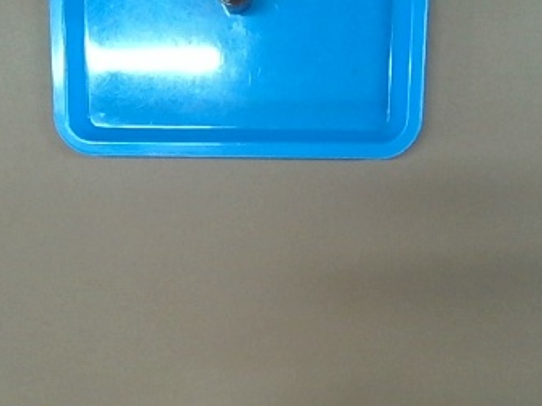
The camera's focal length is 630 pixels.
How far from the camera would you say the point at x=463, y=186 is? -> about 60.0 centimetres
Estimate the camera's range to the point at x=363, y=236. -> about 60.7 centimetres
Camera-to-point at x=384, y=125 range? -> about 58.7 centimetres
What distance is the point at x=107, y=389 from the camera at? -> about 63.2 centimetres
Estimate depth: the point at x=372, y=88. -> about 58.6 centimetres
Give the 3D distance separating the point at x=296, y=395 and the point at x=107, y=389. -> about 19.3 centimetres
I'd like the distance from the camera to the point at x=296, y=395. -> about 63.2 centimetres
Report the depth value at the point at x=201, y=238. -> about 60.8 centimetres
